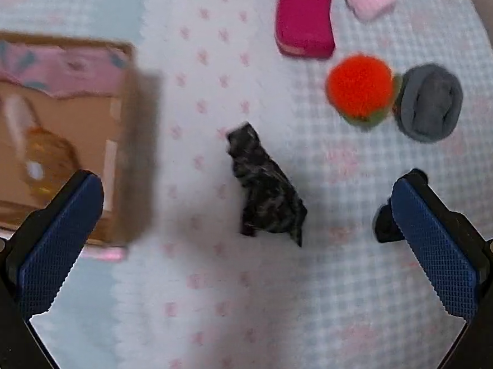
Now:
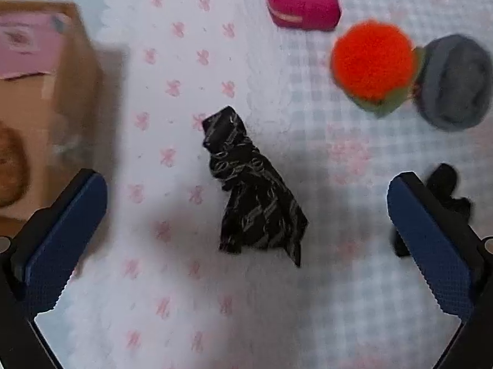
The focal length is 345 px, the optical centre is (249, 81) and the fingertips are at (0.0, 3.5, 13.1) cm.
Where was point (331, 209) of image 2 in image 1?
[325, 203]
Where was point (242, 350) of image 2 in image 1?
[257, 316]
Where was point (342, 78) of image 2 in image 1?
[335, 100]
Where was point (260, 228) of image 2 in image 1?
[271, 215]
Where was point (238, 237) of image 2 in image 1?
[254, 223]
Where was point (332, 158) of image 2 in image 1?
[327, 163]
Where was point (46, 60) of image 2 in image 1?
[99, 84]
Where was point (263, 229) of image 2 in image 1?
[274, 216]
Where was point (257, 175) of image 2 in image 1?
[269, 175]
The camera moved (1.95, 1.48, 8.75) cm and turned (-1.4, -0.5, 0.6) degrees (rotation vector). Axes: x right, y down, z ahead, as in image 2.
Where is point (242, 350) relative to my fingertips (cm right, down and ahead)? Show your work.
In image 1: (257, 316)
Lens distortion: too large to triangulate
Depth by eye ≈ 23.2 cm
Right of the camera ≈ -0.5 cm
Down from the camera ≈ 23.5 cm
From the fingertips = (right, down, depth) - fingertips = (-0.5, 23.5, 23.2) - (0.0, 3.5, 13.1) = (-0.5, 20.0, 10.1) cm
Is that point where the fingertips would close? no
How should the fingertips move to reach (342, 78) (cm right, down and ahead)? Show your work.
In image 1: (335, 100)
Lens distortion: small
Corrected for the turn = (335, 100) rotated by (1.4, 0.5, -0.6) degrees = (338, 91)
Shift in y = 91 - 78 = 13 px
Pixels from centre = 91 - 81 = 10 px
Depth = (focal length * move down - pixels from centre * move ahead) / shift = (345 * 1.48 - 10 * 8.75) / 13 = (510.6 - 87.5) / 13 = 423.1 / 13 = 32.5 cm
Right of the camera ≈ 9.1 cm
Down from the camera ≈ -0.3 cm
From the fingertips = (right, down, depth) - fingertips = (9.1, -0.3, 32.5) - (0.0, 3.5, 13.1) = (9.1, -3.8, 19.4) cm
Is that point where the fingertips would close? no
